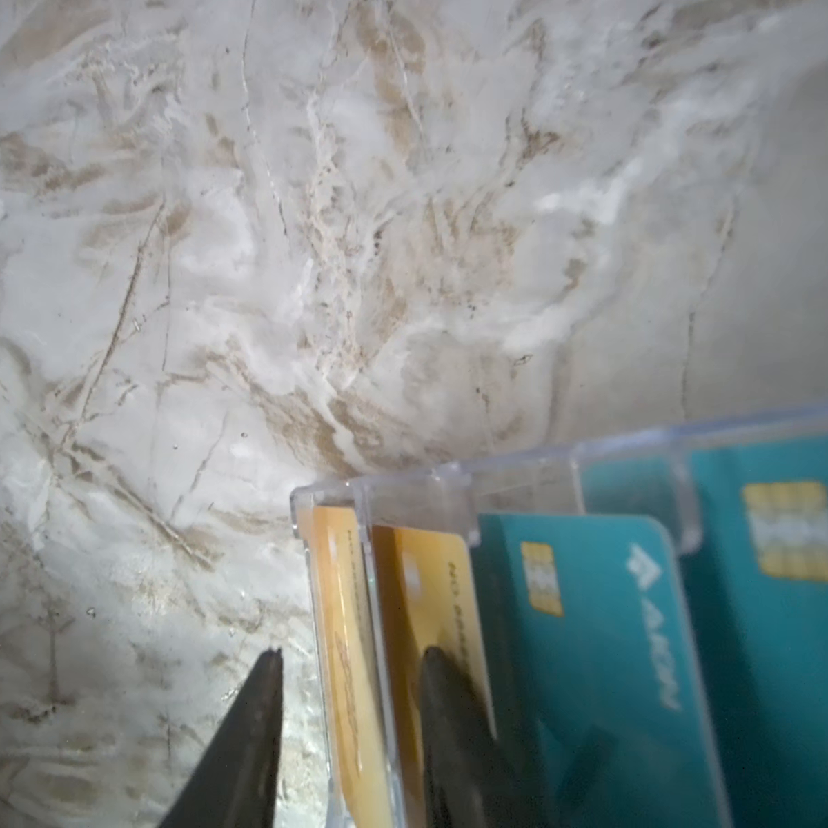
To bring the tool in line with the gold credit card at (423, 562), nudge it right.
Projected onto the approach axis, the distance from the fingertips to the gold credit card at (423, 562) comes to 0.5 in.
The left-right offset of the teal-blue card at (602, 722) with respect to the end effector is 1.5 in right.
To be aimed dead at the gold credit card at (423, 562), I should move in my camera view up.
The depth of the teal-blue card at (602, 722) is 2.7 in.
